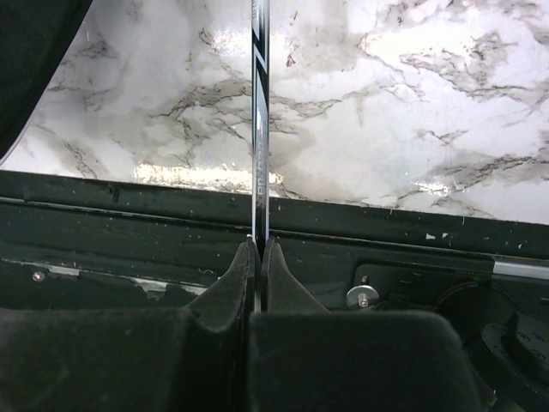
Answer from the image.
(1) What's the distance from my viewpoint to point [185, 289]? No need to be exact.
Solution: approximately 33 cm
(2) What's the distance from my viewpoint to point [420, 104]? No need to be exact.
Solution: approximately 25 cm
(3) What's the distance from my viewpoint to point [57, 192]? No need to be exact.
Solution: approximately 33 cm
